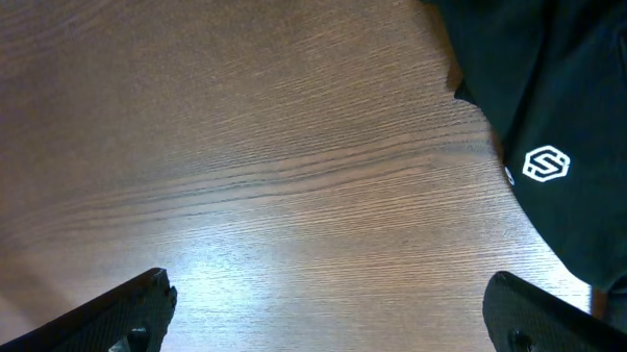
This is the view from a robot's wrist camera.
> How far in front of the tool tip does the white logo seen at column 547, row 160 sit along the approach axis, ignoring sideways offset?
The white logo seen at column 547, row 160 is 10.1cm ahead.
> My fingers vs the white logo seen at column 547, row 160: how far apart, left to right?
12.2cm right, approximately.
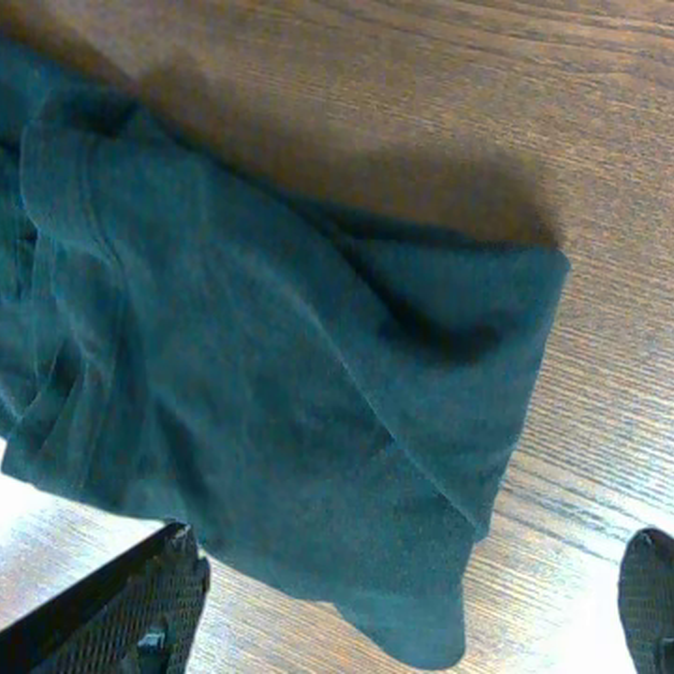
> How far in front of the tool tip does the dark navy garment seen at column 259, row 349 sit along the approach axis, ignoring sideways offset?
The dark navy garment is 14.1cm ahead.
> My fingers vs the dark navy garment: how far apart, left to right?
6.0cm left, approximately.
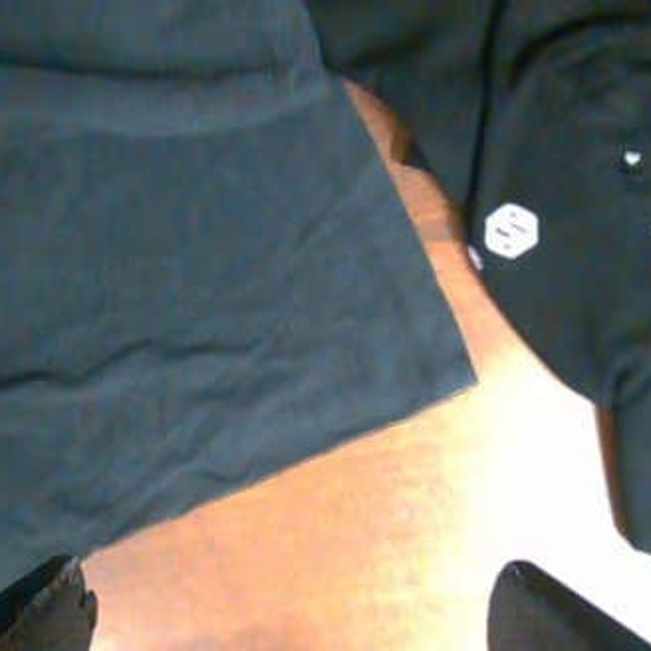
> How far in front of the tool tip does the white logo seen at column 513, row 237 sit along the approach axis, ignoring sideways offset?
The white logo seen at column 513, row 237 is 23.0cm ahead.
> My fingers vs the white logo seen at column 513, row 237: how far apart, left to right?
10.5cm right, approximately.
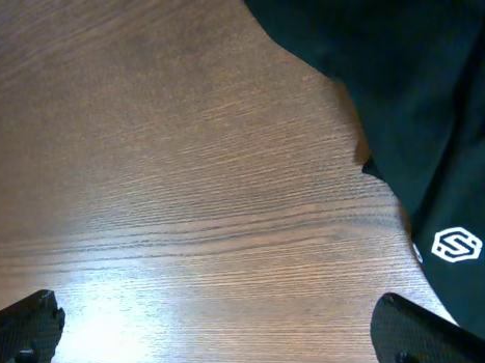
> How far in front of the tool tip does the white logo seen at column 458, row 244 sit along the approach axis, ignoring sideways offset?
The white logo seen at column 458, row 244 is 8.2cm ahead.
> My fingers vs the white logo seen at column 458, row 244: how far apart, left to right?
13.2cm right, approximately.
